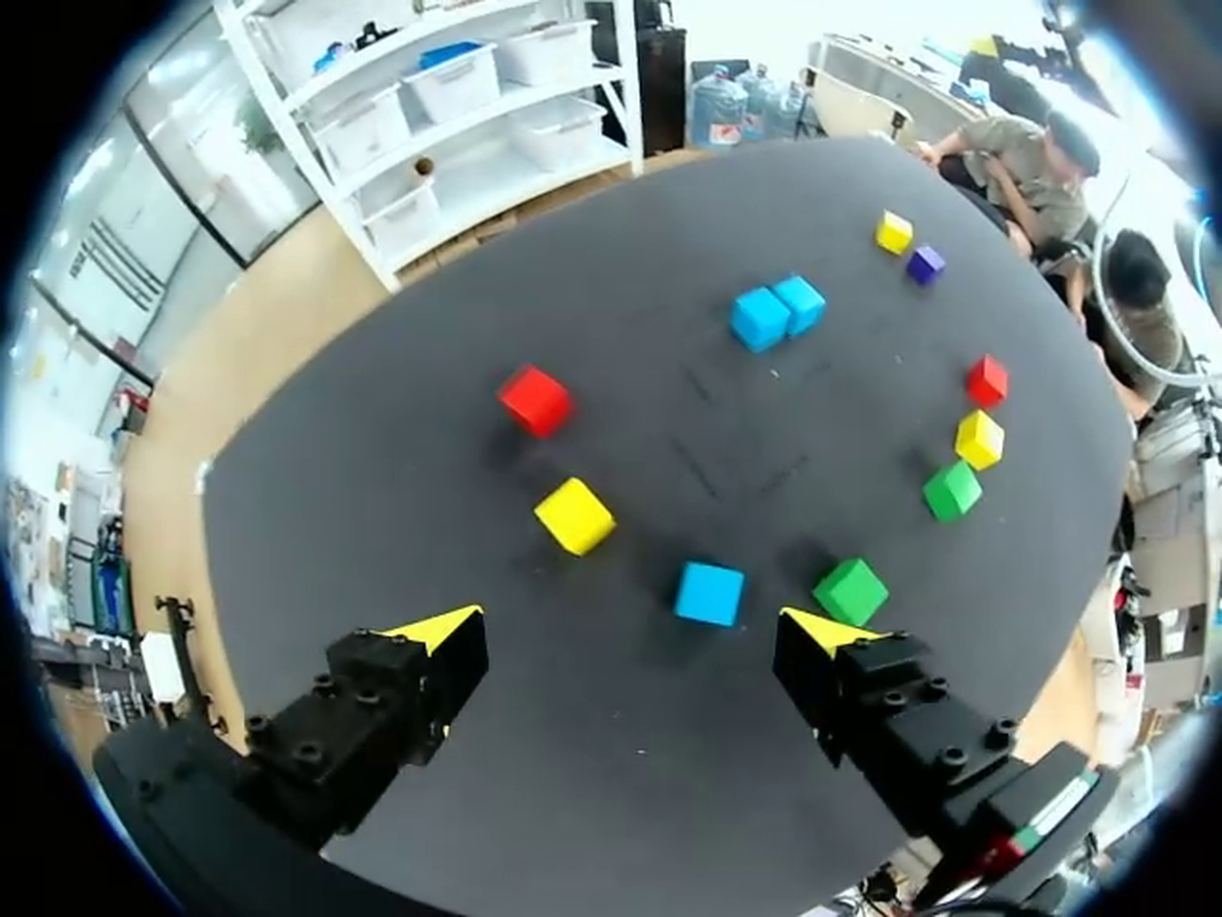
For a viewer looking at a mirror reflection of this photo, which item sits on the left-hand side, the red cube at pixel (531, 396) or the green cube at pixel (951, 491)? the green cube
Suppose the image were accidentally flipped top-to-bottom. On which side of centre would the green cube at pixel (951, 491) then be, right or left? right
